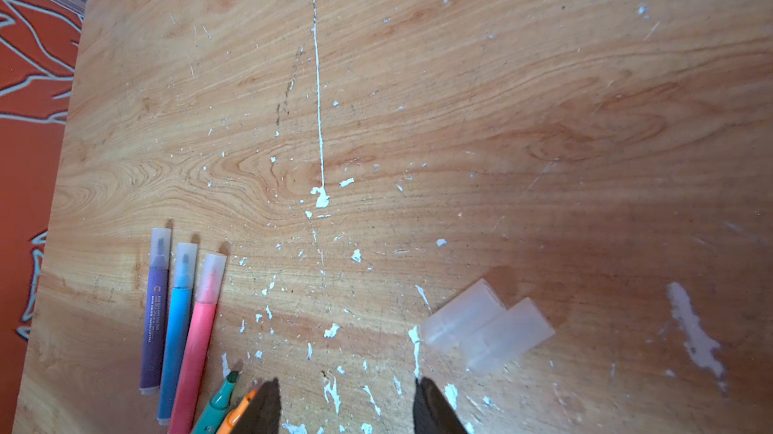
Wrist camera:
Question: quick check: the green pen seen at 216,410 left or right of the tool tip
A) right
B) left
Answer: B) left

Question: wrist cam: the green pen seen at 216,410 above or below the jaws' center line, how far
A) up: 13.0 cm
B) down: 13.0 cm
Answer: B) down: 13.0 cm

Question: Right or left: which way to slide the gripper toward the blue pen seen at 180,300?
A) right
B) left
Answer: B) left

Question: The gripper must shift which way to line up with the purple pen seen at 158,282, left or right?
A) right
B) left
Answer: B) left

Question: Exercise: find the lateral displacement from the fingertips to the pen cap seen at 187,250.
A) right: 13.3 cm
B) left: 13.3 cm
Answer: B) left: 13.3 cm

Question: Along the line the hand is pointing, how far ahead of the fingertips does the green pen seen at 216,410 lie?
A) 15.5 cm
B) 8.2 cm
C) 29.0 cm
Answer: B) 8.2 cm

Question: Is the pink pen seen at 213,266 left or right of the gripper, and by how much?
A) left: 10.1 cm
B) right: 10.1 cm
Answer: A) left: 10.1 cm

Question: How much farther forward along the tool axis is the blue pen seen at 180,300 than the fingertips?
A) 72.3 cm
B) 32.9 cm
C) 159.0 cm
D) 14.9 cm
Answer: D) 14.9 cm

